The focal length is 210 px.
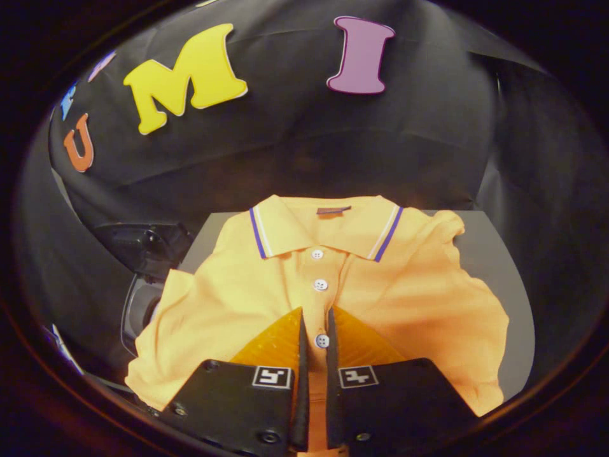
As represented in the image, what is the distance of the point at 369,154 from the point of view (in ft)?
1.67

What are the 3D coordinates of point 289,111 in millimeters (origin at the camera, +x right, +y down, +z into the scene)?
(-44, -329, 425)

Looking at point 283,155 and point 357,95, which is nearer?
point 357,95

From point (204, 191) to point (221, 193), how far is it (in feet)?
0.21

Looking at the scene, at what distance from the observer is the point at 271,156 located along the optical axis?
52.4 cm

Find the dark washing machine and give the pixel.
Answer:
(144, 244)

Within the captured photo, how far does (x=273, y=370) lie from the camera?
0.07m

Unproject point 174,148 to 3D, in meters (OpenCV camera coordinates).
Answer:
(-0.396, -0.273, 0.477)

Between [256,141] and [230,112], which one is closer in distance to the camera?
[230,112]

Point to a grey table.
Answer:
(492,254)

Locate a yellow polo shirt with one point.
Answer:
(403, 298)

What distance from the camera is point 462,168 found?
0.38 m

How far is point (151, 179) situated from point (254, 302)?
2.296 ft

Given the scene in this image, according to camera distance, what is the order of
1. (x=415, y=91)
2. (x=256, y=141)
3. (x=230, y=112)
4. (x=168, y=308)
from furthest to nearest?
(x=256, y=141), (x=230, y=112), (x=415, y=91), (x=168, y=308)

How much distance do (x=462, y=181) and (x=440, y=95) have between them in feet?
0.87

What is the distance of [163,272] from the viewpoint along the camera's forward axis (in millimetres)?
389

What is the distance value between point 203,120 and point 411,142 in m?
0.55

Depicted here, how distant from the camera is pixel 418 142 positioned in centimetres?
42.0

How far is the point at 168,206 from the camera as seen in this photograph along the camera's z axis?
0.65 metres

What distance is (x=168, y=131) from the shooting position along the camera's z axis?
0.43 metres
